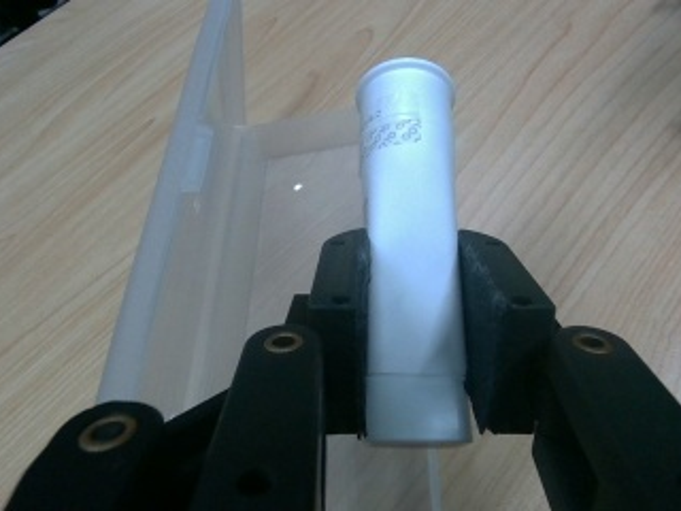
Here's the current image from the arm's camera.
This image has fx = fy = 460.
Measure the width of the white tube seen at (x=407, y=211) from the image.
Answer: 18mm
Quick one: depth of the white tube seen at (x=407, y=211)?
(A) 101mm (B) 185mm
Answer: A
